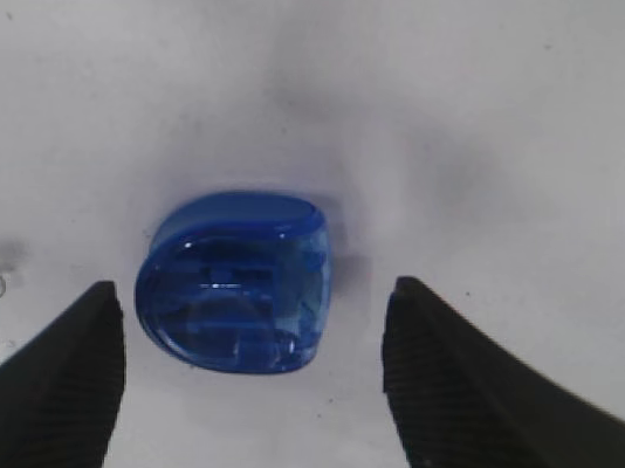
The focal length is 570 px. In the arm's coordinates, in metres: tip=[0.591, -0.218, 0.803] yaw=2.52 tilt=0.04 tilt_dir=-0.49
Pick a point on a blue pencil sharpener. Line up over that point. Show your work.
Blue pencil sharpener: pixel (235, 282)
Going straight down, the gripper lands at: (250, 295)
Gap right in the image ≈ -0.002 m
Gap up in the image ≈ 0.005 m
Image right, in the arm's axes = (cos(yaw), sin(yaw)) = (cos(2.52), sin(2.52)) = (-0.813, 0.582)
Image up, in the arm's axes = (-sin(yaw), cos(yaw)) = (-0.582, -0.813)
Move = gap right × image right + gap up × image up = -0.002 × (-0.813, 0.582) + 0.005 × (-0.582, -0.813) = (-0.001, -0.005) m
New position = tip + move = (0.591, -0.218) + (-0.001, -0.005) = (0.590, -0.223) m
Distance to move = √((-0.001)² + (-0.005)²) = 0.005 m
Lined up already (within 0.02 m)? 0.005 < 0.02, so yes
